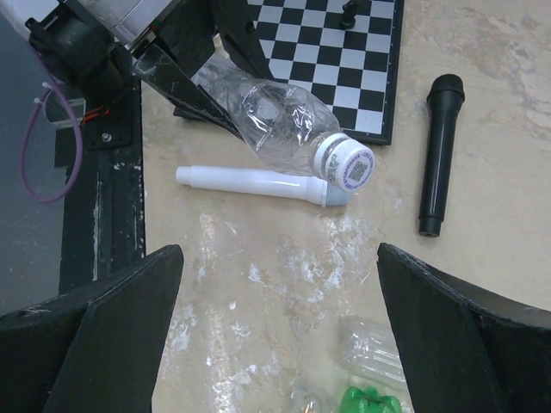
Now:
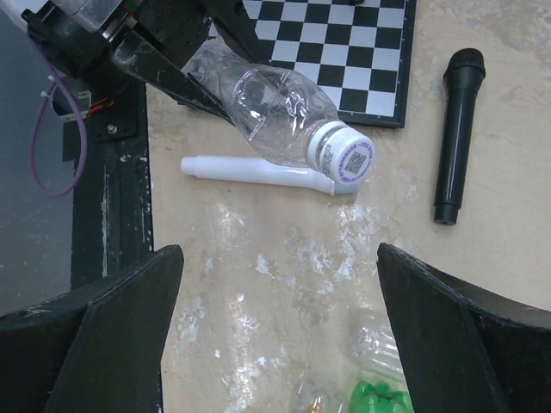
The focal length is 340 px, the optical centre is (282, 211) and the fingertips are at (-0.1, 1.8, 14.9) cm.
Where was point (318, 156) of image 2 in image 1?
[323, 164]
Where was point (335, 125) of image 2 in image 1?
[339, 137]
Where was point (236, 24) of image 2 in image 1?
[245, 42]
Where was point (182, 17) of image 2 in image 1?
[196, 33]
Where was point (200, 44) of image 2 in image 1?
[206, 59]
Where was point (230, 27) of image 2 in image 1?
[240, 45]
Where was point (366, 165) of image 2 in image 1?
[367, 174]
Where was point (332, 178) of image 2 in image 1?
[337, 184]
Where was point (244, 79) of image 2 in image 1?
[253, 93]
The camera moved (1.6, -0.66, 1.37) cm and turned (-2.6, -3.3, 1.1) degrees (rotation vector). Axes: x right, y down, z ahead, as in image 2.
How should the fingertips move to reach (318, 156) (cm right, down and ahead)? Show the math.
In image 1: (323, 164)
Lens distortion: small
Corrected for the turn = (323, 164) rotated by (2.6, 3.3, -1.1) degrees = (342, 147)
Shift in x = 342 - 318 = 24 px
Pixels from centre = 342 - 282 = 60 px
Depth = (focal length * move right - pixels from centre * move ahead) / shift = (340 * 1.6 - 60 * 1.37) / 24 = (544 - 82.2) / 24 = 461.8 / 24 = 19.2 cm
Right of the camera = (x - centre x) * depth / focal length = (318 - 282) * 19.2 / 340 = 2.0 cm
Down from the camera = (y - centre y) * depth / focal length = (156 - 211) * 19.2 / 340 = -3.1 cm
From the fingertips = (right, down, depth) - fingertips = (2.0, -3.1, 19.2) - (-0.1, 1.8, 14.9) = (2.1, -4.9, 4.3) cm
Between the fingers? no
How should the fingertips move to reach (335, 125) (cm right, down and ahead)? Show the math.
In image 1: (339, 137)
Lens distortion: small
Corrected for the turn = (339, 137) rotated by (2.6, 3.3, -1.1) degrees = (358, 118)
Shift in x = 358 - 335 = 23 px
Pixels from centre = 358 - 282 = 76 px
Depth = (focal length * move right - pixels from centre * move ahead) / shift = (340 * 1.6 - 76 * 1.37) / 23 = (544 - 104.12) / 23 = 439.88 / 23 = 19.1 cm
Right of the camera = (x - centre x) * depth / focal length = (335 - 282) * 19.1 / 340 = 3.0 cm
Down from the camera = (y - centre y) * depth / focal length = (125 - 211) * 19.1 / 340 = -4.8 cm
From the fingertips = (right, down, depth) - fingertips = (3.0, -4.8, 19.1) - (-0.1, 1.8, 14.9) = (3.1, -6.6, 4.2) cm
Between the fingers? no
